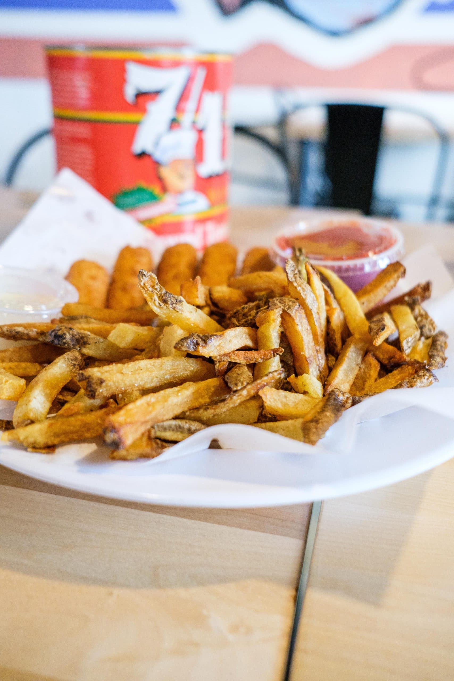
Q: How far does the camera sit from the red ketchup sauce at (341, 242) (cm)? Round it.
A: I'd estimate 48 centimeters.
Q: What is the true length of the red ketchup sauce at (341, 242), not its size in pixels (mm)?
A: Approximately 78 millimeters.
